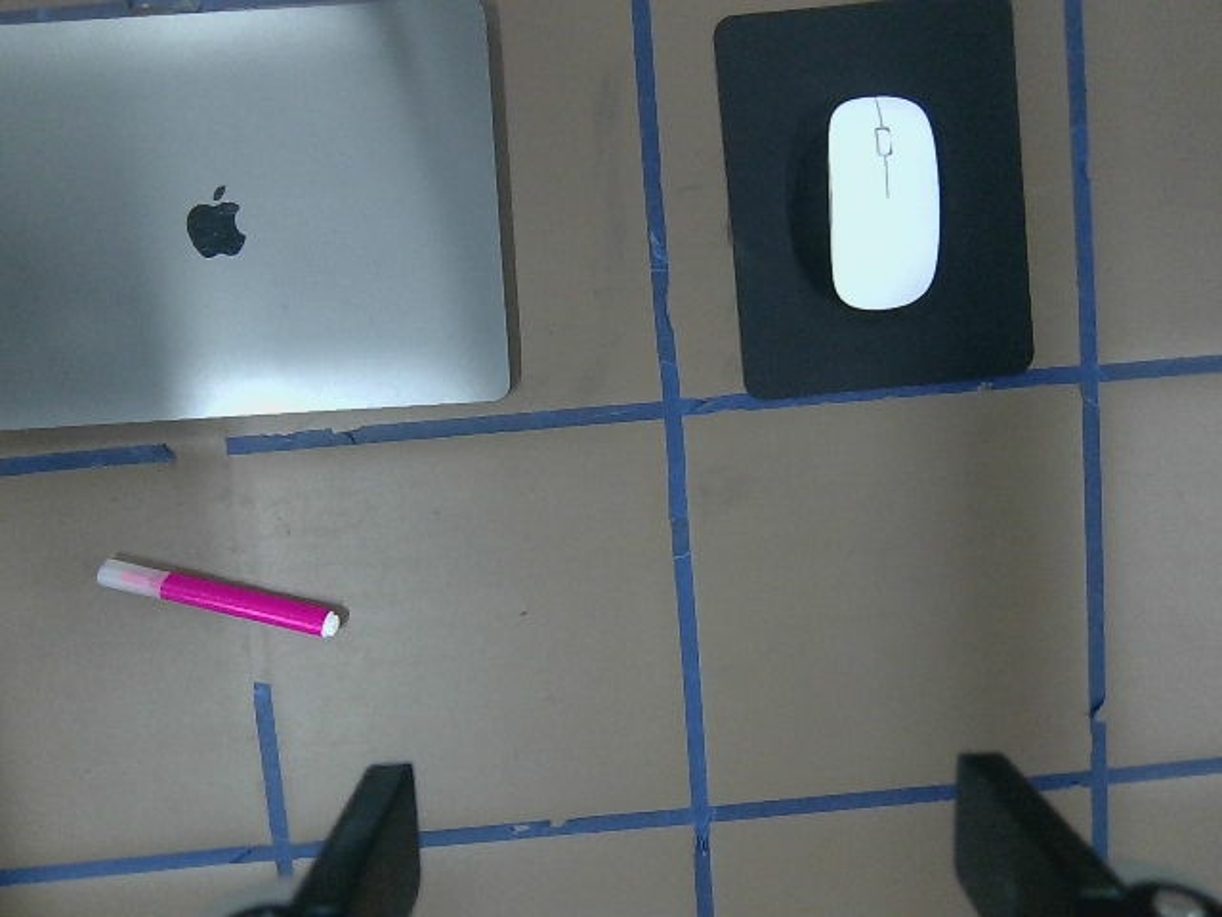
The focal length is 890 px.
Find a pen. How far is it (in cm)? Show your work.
Location: (220, 598)
Edge pixels: (100, 569), (338, 625)
Size in pixels = √((338 - 100)² + (625 - 569)²) = 244 px
Physical size ≈ 13.6 cm
Distance from the camera = focal length × physical size / size in pixels = 890 × 13.6 / 244 = 49.6 cm
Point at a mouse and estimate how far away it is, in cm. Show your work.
Location: (883, 201)
Edge pixels: (880, 96), (888, 308)
Size in pixels = √((888 - 880)² + (308 - 96)²) = 212 px
Physical size ≈ 11.1 cm
Distance from the camera = focal length × physical size / size in pixels = 890 × 11.1 / 212 = 46.6 cm
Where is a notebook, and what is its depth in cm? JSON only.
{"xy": [249, 213], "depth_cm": 47.9}
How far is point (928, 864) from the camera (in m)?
0.53
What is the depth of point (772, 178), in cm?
48.9
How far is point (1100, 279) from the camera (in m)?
0.50
